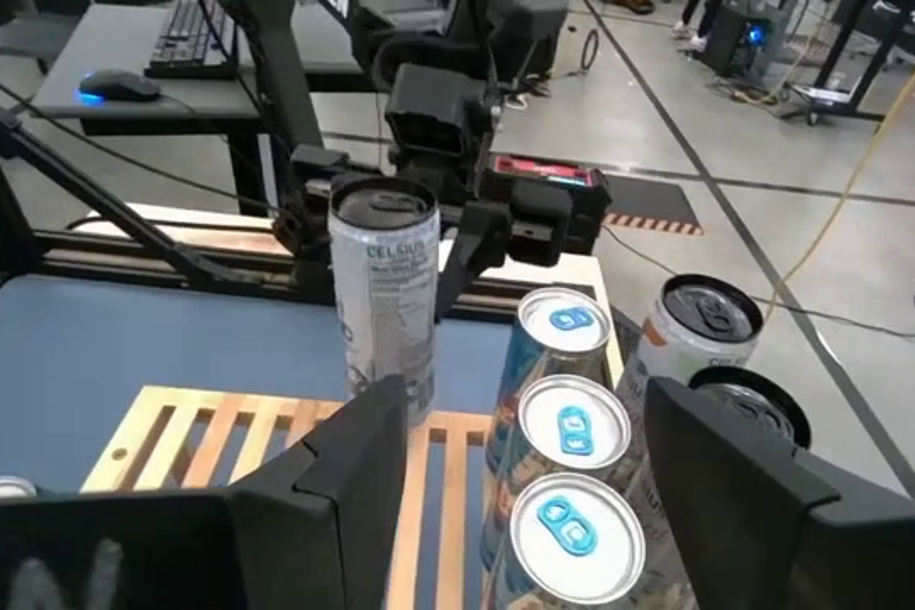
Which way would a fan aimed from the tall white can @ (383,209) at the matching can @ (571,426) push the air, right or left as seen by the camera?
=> Right.
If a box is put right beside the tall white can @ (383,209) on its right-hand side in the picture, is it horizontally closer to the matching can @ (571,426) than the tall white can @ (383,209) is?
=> Yes.
